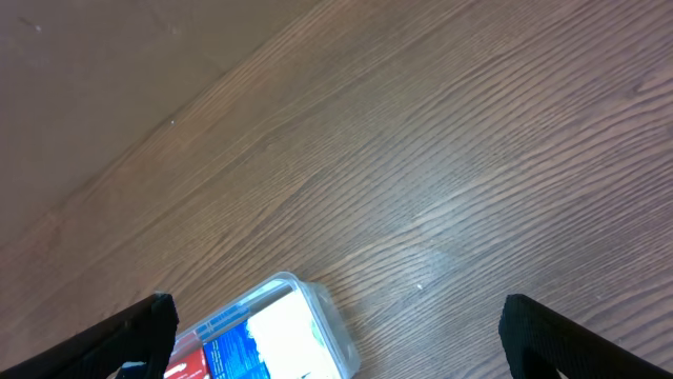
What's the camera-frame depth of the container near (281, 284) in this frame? 38.5 cm
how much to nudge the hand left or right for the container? left: 6.1 cm
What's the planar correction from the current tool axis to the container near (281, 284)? left: 6.1 cm, down: 18.8 cm
